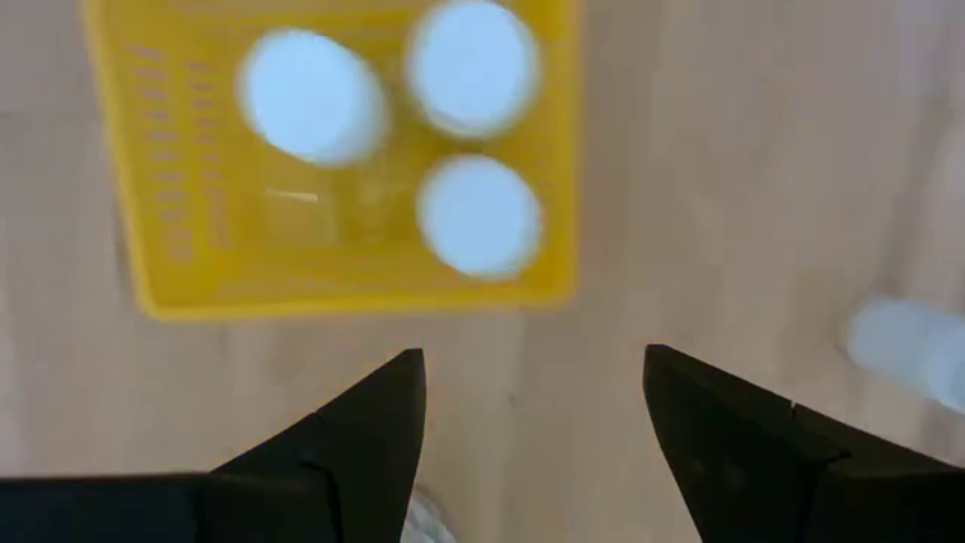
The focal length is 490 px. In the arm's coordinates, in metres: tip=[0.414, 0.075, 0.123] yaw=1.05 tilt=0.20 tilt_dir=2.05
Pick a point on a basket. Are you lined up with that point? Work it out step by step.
Basket: pixel (269, 236)
Spot straight below the gripper: (493, 292)
Offset right in the image: about -0.096 m
Offset up in the image: about 0.016 m
Image right, in the arm's axes = (cos(yaw), sin(yaw)) = (cos(1.05), sin(1.05)) = (0.498, 0.867)
Image up, in the arm's axes = (-sin(yaw), cos(yaw)) = (-0.867, 0.498)
Move = offset right * image right + offset up * image up = -0.096 * (0.498, 0.867) + 0.016 * (-0.867, 0.498) = (-0.062, -0.075) m
Goal = tip + move = (0.414, 0.075) + (-0.062, -0.075) = (0.352, 0.000) m
Distance to move = sqrt((-0.062)^2 + (-0.075)^2) = 0.097 m
Lined up (within 0.02 m)? 0.097 >= 0.02, so no
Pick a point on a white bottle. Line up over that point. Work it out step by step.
White bottle: pixel (906, 338)
Spot straight below the gripper: (493, 292)
Offset right in the image: about 0.190 m
Offset up in the image: about -0.030 m
Image right, in the arm's axes = (cos(yaw), sin(yaw)) = (cos(1.05), sin(1.05)) = (0.498, 0.867)
Image up, in the arm's axes = (-sin(yaw), cos(yaw)) = (-0.867, 0.498)
Move = offset right * image right + offset up * image up = 0.190 * (0.498, 0.867) + (-0.030) * (-0.867, 0.498) = (0.121, 0.150) m
Goal = tip + move = (0.414, 0.075) + (0.121, 0.150) = (0.535, 0.225) m
Distance to move = sqrt(0.121^2 + 0.150^2) = 0.193 m
Already lined up (within 0.02 m)? 0.193 >= 0.02, so no
